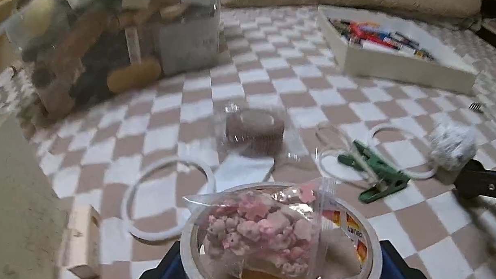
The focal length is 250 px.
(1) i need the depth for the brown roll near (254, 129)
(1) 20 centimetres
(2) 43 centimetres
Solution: 1
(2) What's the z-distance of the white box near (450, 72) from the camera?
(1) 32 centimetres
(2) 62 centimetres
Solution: 1
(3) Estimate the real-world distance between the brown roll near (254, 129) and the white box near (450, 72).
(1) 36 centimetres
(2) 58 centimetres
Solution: 1
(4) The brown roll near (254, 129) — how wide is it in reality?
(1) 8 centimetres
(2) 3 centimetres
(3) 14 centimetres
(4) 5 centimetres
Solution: 4
